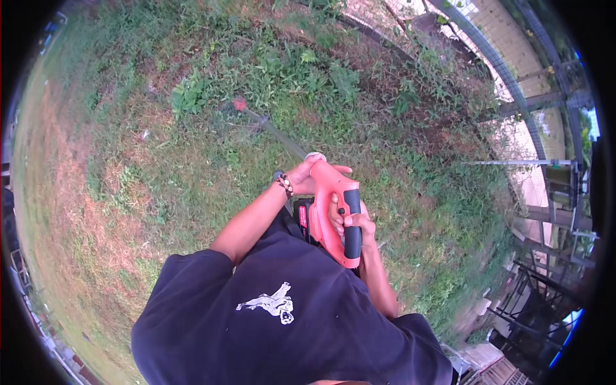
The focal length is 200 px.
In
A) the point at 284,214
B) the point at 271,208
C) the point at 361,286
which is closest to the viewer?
the point at 361,286

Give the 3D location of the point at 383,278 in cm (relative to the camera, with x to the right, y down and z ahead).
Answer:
(17.5, 20.0, 37.0)

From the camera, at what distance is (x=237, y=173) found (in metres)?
1.243

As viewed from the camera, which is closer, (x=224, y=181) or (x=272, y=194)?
(x=272, y=194)

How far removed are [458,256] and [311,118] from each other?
6.210 feet

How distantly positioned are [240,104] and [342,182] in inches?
38.25

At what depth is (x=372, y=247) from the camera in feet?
1.227

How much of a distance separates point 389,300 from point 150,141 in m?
1.662

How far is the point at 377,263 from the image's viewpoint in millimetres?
375

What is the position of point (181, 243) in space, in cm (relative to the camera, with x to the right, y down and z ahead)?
(-86.1, 40.5, 117.8)

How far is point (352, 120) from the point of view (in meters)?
1.305

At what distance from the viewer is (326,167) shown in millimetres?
403

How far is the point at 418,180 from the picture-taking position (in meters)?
1.333

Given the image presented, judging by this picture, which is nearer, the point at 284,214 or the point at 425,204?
the point at 284,214

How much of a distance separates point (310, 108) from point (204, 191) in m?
0.919

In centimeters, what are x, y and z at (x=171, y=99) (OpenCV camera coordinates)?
(-94.0, -62.8, 108.7)

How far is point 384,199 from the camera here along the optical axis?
1.342m

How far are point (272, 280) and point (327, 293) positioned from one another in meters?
0.082

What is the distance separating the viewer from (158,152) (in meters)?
1.132

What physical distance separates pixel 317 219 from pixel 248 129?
0.989m

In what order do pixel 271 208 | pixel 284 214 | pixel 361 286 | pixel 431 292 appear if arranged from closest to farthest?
pixel 361 286 < pixel 271 208 < pixel 284 214 < pixel 431 292

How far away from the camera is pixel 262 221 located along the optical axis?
0.415 metres
